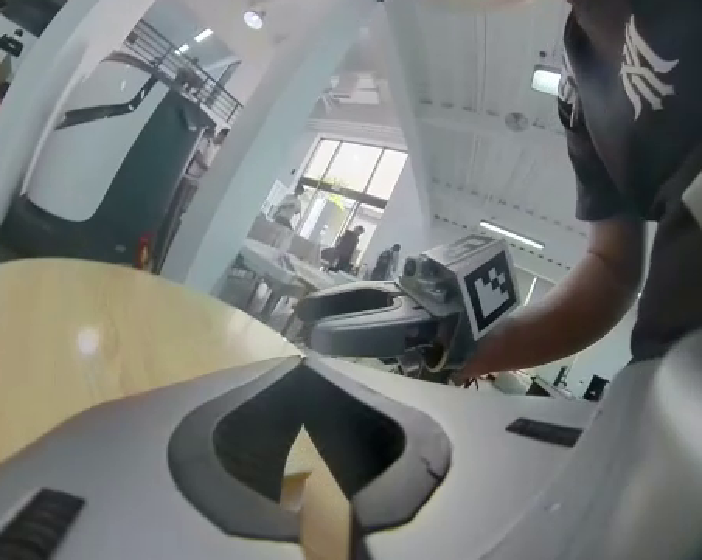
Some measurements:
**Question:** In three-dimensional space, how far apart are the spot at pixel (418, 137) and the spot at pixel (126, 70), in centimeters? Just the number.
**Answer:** 272

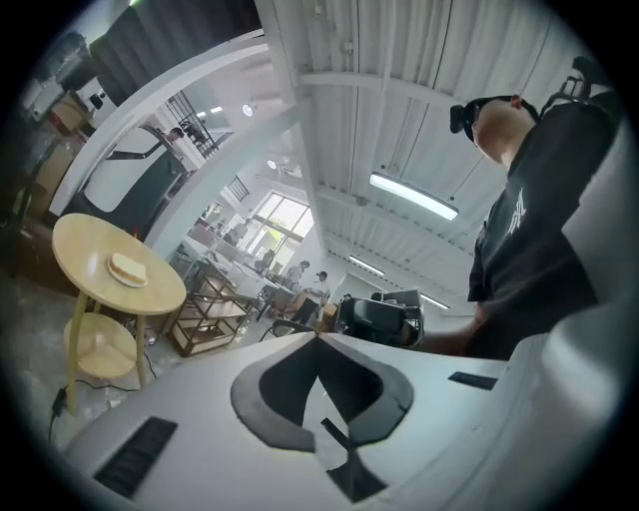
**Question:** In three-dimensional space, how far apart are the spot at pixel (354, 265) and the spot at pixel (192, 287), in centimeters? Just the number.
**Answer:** 409

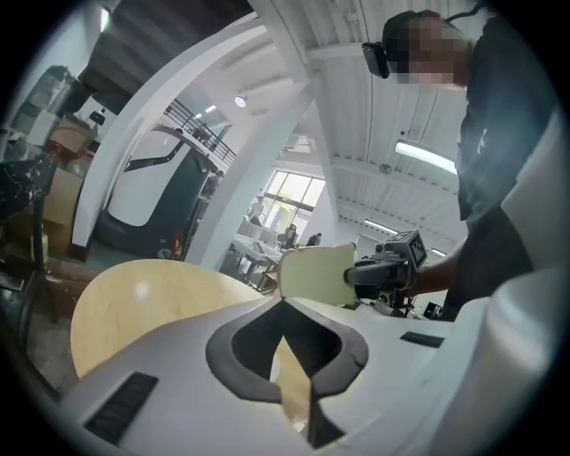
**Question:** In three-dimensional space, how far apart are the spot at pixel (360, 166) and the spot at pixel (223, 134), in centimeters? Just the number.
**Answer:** 655

